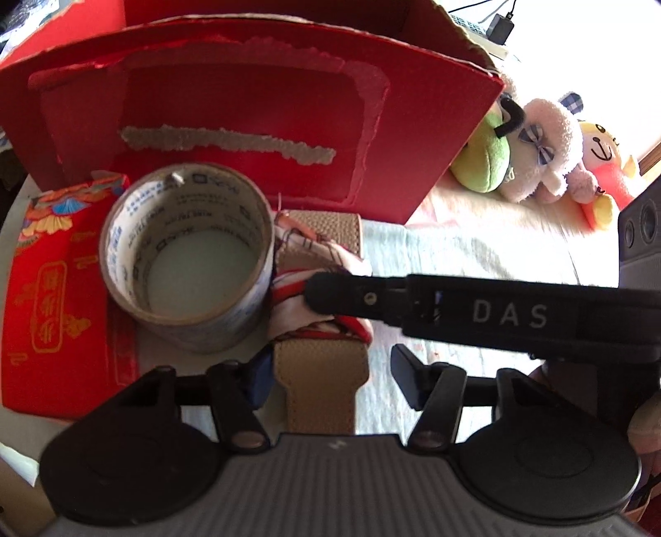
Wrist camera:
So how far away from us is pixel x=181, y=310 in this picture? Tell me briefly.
Estimated at 16.3 centimeters.
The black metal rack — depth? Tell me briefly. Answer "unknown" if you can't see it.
unknown
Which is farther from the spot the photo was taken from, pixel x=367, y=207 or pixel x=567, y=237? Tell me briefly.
That's pixel x=567, y=237.
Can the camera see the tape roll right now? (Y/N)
Y
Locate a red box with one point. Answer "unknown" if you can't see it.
x=248, y=124
